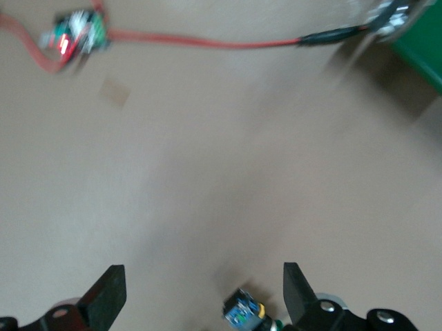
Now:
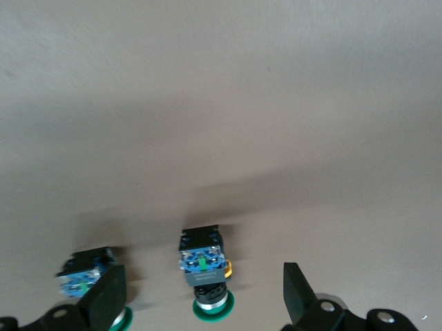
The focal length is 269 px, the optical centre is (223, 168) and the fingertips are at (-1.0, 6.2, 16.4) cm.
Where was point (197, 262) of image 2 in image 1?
[238, 319]
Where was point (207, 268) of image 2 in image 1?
[246, 319]
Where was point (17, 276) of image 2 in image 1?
out of view
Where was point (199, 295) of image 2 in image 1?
out of view
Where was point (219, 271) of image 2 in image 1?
[253, 317]
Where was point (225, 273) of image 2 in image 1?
[258, 314]
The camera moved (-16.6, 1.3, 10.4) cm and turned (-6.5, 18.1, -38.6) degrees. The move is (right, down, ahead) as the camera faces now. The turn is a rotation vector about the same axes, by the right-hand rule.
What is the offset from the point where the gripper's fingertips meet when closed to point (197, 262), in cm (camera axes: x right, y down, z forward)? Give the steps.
Same point in image 1: (238, 319)
Lens distortion: small
Without the rotation = (238, 319) rotated by (6.5, -18.1, 38.6) degrees = (66, 242)
Parallax in x = 66 − 197 = -131 px
Pixels from centre = 66 − 223 = -157 px
Depth = (focal length × move right − pixels from centre × move ahead) ÷ parallax = (269 × (-16.6) − (-157) × 10.4) ÷ (-131) = (-4465.4 − (-1632.8)) ÷ (-131) = -2832.6 ÷ (-131) = 21.6 cm
Right of the camera = (x − centre x) × depth ÷ focal length = (197 − 223) × 21.6 ÷ 269 = -2.1 cm
Down from the camera = (y − centre y) × depth ÷ focal length = (262 − 168) × 21.6 ÷ 269 = 7.5 cm
Offset = (right, down, depth) − fingertips = (-2.1, 7.5, 21.6) − (-1.0, 6.2, 16.4) = (-1.1, 1.3, 5.2) cm
Between the fingers? no
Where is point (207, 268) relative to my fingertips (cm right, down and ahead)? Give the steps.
Same point in image 1: (246, 319)
Lens distortion: small
Without the rotation = (246, 319) rotated by (6.5, -18.1, 38.6) degrees = (74, 246)
Parallax in x = 74 − 207 = -133 px
Pixels from centre = 74 − 223 = -149 px
Depth = (focal length × move right − pixels from centre × move ahead) ÷ parallax = (269 × (-16.6) − (-149) × 10.4) ÷ (-133) = (-4465.4 − (-1549.6)) ÷ (-133) = -2915.8 ÷ (-133) = 21.9 cm
Right of the camera = (x − centre x) × depth ÷ focal length = (207 − 223) × 21.9 ÷ 269 = -1.3 cm
Down from the camera = (y − centre y) × depth ÷ focal length = (268 − 168) × 21.9 ÷ 269 = 8.1 cm
Offset = (right, down, depth) − fingertips = (-1.3, 8.1, 21.9) − (-1.0, 6.2, 16.4) = (-0.3, 1.9, 5.5) cm
Between the fingers? no
